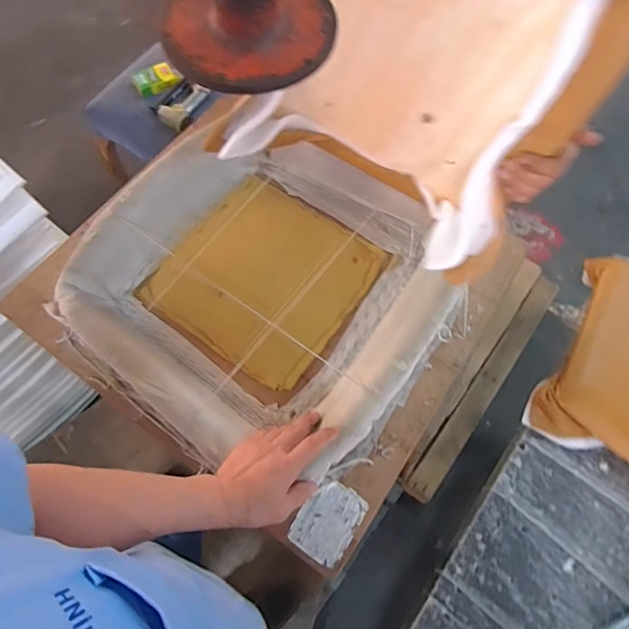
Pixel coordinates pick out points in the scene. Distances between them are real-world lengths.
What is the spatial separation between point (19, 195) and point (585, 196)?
2284 millimetres

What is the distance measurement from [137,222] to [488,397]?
1413 mm

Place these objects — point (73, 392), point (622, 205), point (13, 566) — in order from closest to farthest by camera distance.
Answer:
point (13, 566), point (73, 392), point (622, 205)

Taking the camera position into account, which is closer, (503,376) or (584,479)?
(584,479)

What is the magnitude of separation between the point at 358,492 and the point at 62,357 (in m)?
0.500

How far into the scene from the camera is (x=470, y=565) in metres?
0.914

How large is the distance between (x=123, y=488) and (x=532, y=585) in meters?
0.808

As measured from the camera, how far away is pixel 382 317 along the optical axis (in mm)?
780

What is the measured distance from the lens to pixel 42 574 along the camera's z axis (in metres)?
0.234

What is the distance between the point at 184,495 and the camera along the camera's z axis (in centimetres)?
50.6

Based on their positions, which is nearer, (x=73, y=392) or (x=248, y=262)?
(x=248, y=262)

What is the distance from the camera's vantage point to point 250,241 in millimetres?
731

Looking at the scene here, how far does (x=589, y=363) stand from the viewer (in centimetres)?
109.3

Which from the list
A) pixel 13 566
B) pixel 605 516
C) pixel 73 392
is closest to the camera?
pixel 13 566

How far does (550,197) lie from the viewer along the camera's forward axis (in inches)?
86.32

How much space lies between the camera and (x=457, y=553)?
92.6 centimetres

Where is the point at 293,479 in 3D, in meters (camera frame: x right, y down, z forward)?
(-0.026, 0.198, 0.578)

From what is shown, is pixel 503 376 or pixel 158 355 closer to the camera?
pixel 158 355

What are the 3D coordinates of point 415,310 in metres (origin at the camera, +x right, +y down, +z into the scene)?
(0.156, -0.007, 0.746)

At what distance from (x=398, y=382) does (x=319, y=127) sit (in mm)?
399

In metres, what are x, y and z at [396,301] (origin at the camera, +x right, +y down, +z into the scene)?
(0.134, -0.022, 0.788)

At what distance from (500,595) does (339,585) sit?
73.0 cm

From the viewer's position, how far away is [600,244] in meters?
2.154
